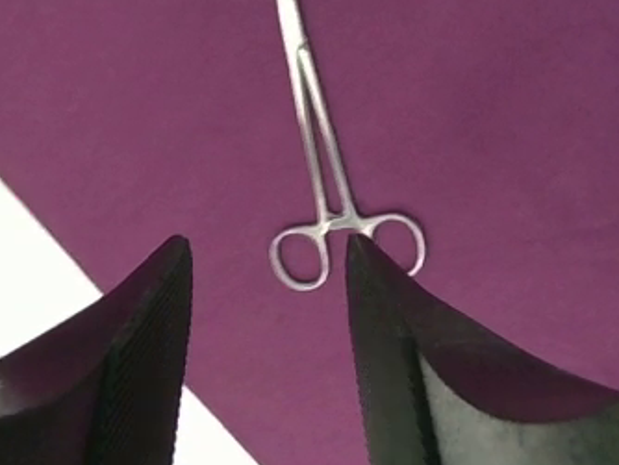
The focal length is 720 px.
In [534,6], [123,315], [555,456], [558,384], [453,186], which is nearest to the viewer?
[555,456]

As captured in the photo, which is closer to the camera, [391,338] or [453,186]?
[391,338]

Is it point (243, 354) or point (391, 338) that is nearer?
point (391, 338)

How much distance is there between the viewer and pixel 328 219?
26.5 centimetres

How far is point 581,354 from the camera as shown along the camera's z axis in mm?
265

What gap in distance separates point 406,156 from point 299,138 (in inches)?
1.52

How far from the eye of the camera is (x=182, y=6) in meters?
0.247

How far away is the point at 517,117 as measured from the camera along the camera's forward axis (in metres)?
0.239

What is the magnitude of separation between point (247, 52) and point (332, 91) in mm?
33

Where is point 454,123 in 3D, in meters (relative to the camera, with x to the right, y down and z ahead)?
(0.049, -0.037, 0.244)

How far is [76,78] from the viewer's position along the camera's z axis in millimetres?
266

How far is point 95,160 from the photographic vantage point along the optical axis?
0.909 feet

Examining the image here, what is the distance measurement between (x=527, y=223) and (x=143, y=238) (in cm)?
14.5

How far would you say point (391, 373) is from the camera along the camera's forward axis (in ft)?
0.271

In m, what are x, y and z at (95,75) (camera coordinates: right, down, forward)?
(-0.081, -0.060, 0.264)

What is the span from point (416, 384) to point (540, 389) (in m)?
0.012

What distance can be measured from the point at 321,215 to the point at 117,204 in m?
0.082

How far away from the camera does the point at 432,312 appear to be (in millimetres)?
105

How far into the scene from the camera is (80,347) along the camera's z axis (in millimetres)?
89

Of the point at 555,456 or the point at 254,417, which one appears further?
the point at 254,417

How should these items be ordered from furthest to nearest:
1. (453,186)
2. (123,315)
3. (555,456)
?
(453,186) > (123,315) > (555,456)

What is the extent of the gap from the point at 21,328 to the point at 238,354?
101mm

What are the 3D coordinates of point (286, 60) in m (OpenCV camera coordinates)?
(-0.008, -0.060, 0.247)
